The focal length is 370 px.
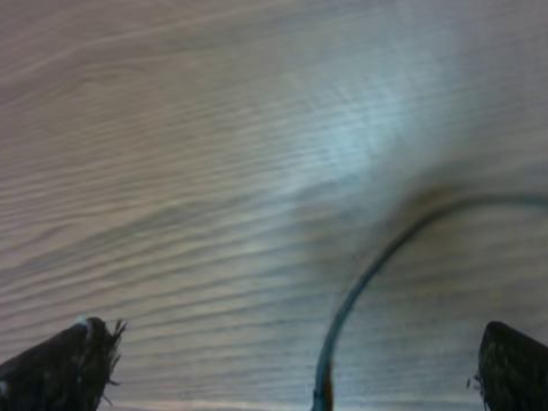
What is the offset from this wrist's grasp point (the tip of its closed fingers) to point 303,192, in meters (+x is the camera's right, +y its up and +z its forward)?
(0.009, 0.041, 0.100)

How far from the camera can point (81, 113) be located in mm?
232

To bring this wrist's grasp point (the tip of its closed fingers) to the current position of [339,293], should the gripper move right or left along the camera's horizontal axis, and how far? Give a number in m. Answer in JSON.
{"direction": "right", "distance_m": 0.028}

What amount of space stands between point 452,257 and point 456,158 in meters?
0.048

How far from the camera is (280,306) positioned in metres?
0.206

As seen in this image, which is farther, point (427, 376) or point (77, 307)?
point (77, 307)

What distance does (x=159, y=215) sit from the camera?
0.731ft

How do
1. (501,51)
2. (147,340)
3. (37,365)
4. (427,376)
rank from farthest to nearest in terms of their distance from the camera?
(147,340)
(427,376)
(501,51)
(37,365)

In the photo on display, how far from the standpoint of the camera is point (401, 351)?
18.8cm

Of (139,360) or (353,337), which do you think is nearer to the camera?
(353,337)

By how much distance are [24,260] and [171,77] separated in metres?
0.161

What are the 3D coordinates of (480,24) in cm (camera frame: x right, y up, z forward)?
(9.4, 8.3, 16.1)

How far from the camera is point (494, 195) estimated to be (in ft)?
0.546

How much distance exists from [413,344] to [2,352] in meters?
0.278

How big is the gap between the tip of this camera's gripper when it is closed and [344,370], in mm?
121

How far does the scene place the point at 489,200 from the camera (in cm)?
16.7

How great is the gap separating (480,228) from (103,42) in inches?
9.10

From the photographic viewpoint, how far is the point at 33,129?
24.5cm

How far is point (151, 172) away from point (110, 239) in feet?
0.168

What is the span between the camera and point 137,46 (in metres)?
0.216

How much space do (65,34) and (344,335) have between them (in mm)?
239

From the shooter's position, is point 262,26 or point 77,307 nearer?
point 262,26

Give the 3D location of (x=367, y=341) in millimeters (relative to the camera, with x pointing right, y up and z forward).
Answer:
(50, -72, 193)

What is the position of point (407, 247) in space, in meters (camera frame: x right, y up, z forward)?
(0.067, -0.021, 0.181)

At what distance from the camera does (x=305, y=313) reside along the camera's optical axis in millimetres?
202

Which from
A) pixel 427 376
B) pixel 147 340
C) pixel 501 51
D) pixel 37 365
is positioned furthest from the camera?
pixel 147 340

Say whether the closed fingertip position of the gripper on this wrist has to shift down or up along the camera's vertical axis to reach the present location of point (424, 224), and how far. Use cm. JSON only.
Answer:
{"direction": "up", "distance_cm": 2.5}
